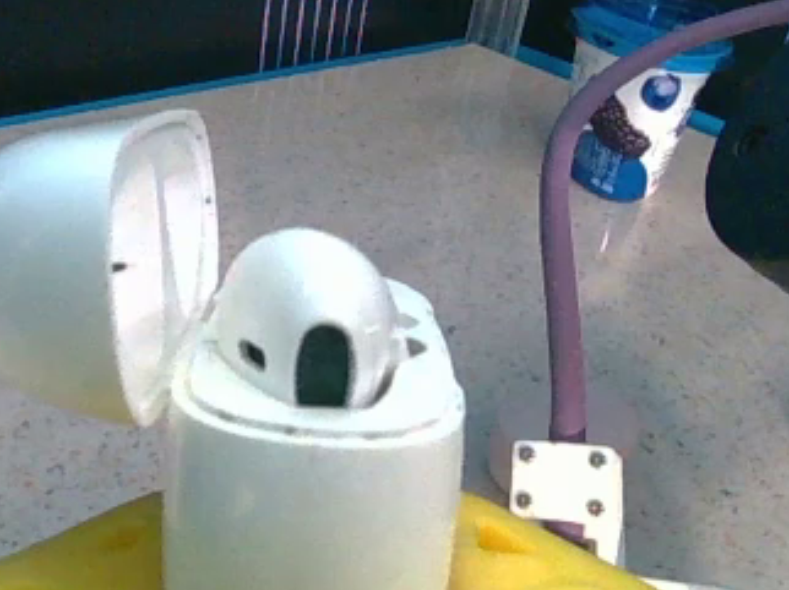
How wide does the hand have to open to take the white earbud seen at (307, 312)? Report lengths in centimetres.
About 1.2 centimetres
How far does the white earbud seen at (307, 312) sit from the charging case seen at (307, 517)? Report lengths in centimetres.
About 1.3 centimetres
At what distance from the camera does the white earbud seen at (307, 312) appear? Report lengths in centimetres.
About 6.1 centimetres
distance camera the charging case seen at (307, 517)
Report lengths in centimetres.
About 5.6 centimetres
